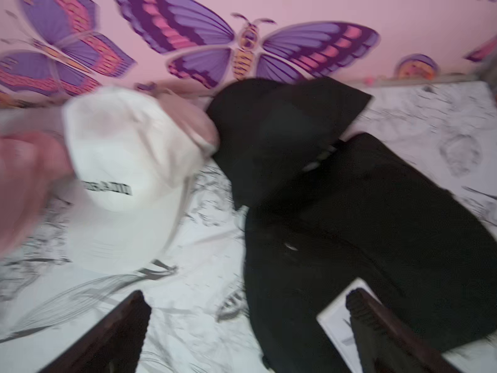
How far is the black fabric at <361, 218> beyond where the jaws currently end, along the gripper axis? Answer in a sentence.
Counting only the direction the gripper points, the black fabric at <361, 218> is ahead of the jaw tips by 10.0cm.
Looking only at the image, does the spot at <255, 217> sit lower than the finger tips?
No.
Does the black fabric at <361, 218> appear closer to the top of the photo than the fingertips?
Yes.
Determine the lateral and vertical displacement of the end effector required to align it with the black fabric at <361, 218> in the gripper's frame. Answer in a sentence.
The sideways and vertical offset from the gripper's axis to the black fabric at <361, 218> is 10.6cm right and 2.7cm down.
